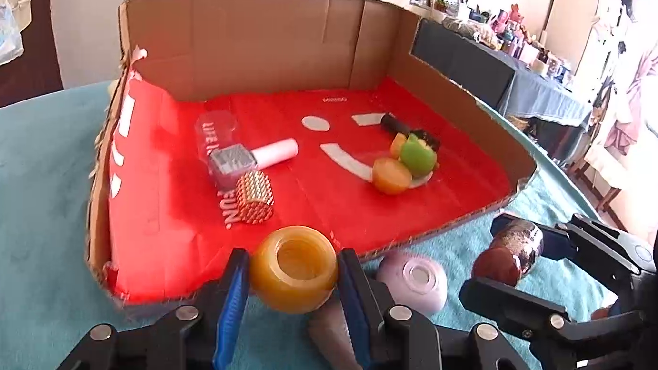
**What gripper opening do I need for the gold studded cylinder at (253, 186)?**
2.6 cm.

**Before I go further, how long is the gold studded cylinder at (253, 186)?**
3.8 cm.

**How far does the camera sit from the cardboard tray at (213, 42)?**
29.6 cm.

